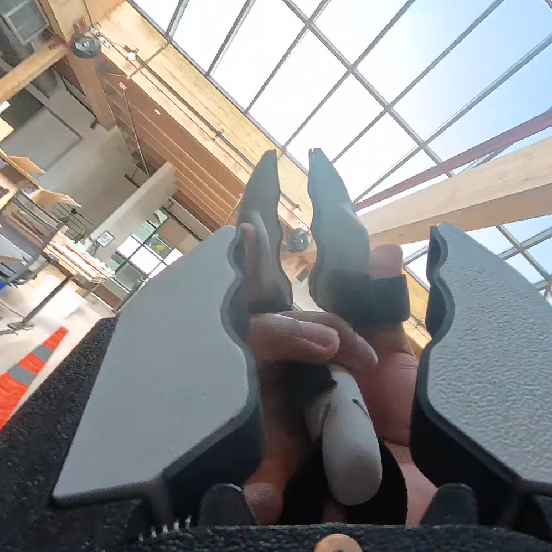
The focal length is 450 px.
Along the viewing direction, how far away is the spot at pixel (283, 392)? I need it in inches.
From where the picture was taken, the spot at pixel (283, 392) is about 7.7in away.
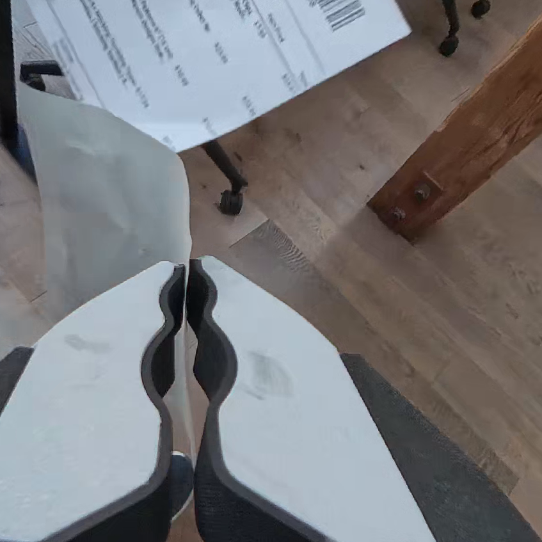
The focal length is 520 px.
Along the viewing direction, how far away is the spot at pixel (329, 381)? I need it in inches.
From where the picture was taken, the spot at pixel (329, 381) is about 3.6in away.
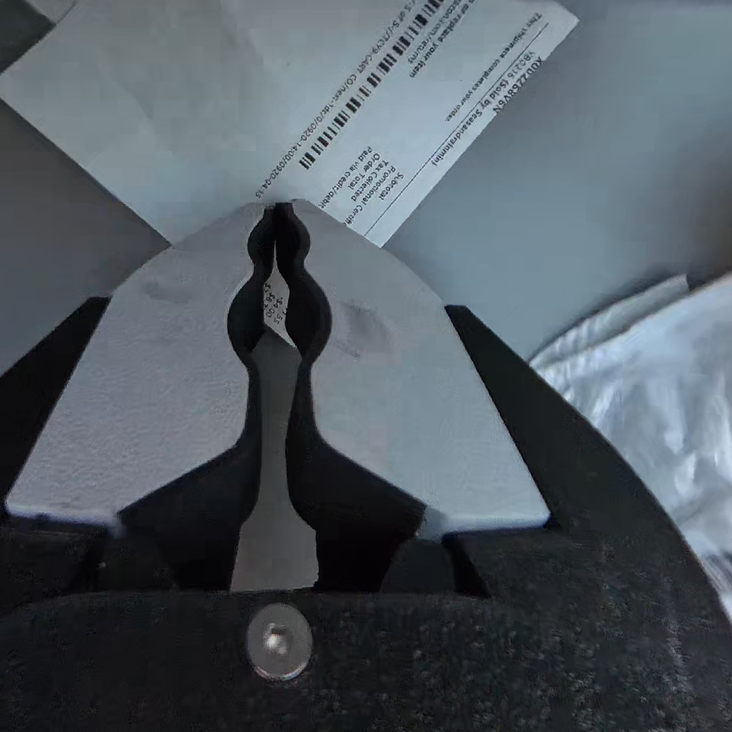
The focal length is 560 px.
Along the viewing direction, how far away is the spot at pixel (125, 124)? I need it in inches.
From where the picture was taken, the spot at pixel (125, 124) is about 5.0in away.
